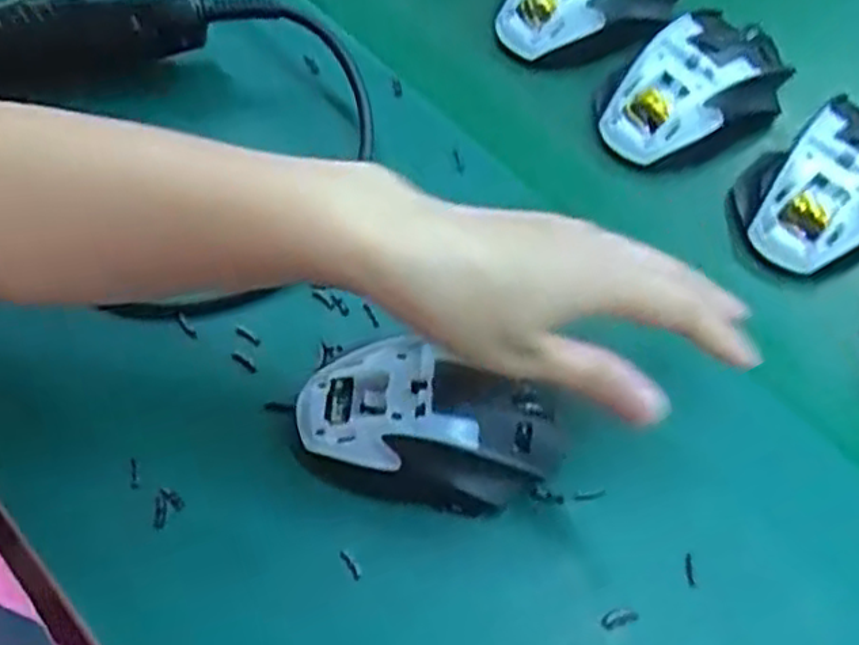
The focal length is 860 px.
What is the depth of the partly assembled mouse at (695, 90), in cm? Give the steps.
Edge pixels: (607, 152), (769, 36)
Actual size ≈ 10.9 cm
Size in pixels = √((769 - 607)² + (152 - 36)²) = 199 px
Distance = focal length · actual size / size in pixels = 860 · 10.9 / 199 = 47.1 cm
